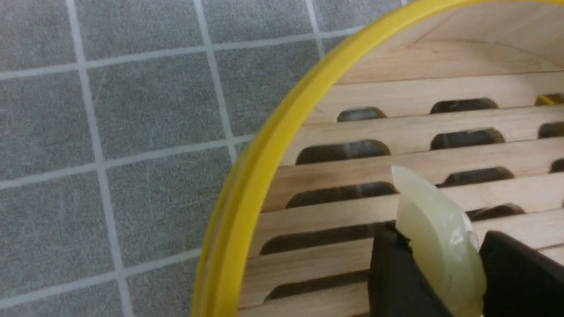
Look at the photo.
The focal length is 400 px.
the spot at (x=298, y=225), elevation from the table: 2.7 centimetres
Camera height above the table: 16.1 centimetres
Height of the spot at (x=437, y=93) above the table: 2.5 centimetres
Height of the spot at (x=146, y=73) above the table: 0.0 centimetres
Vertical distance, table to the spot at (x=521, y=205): 2.7 centimetres
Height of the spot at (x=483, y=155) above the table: 2.6 centimetres
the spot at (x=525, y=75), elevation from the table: 2.7 centimetres
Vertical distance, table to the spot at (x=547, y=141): 2.6 centimetres
